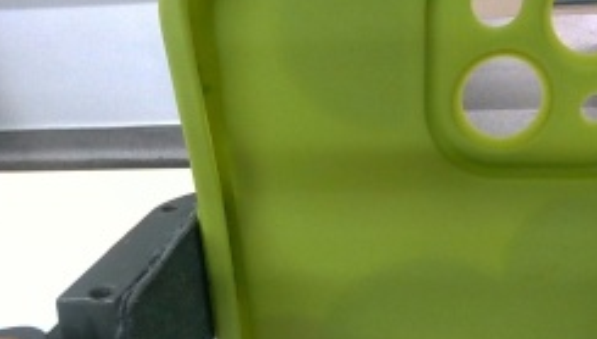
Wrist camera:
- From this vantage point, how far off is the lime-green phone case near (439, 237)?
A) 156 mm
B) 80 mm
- B
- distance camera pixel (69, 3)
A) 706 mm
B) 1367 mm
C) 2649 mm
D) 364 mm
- B
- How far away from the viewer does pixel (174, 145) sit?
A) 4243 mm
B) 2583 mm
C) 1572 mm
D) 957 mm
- C
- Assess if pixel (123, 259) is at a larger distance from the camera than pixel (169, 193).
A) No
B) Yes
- A
